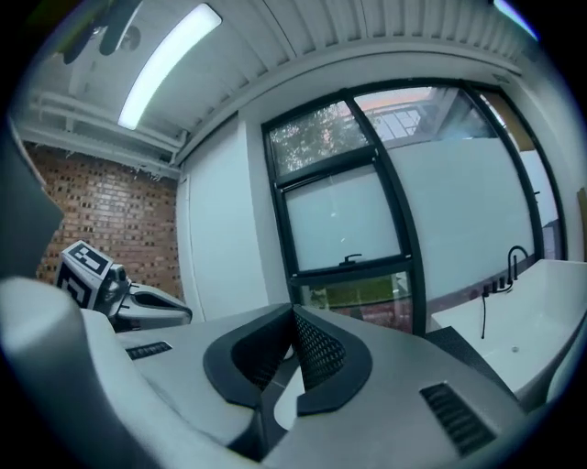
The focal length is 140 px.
depth of the point at (163,263) 156 centimeters
Distance of the point at (199,140) from the lens? 161 centimeters
depth from camera for the point at (235,226) 119 centimeters
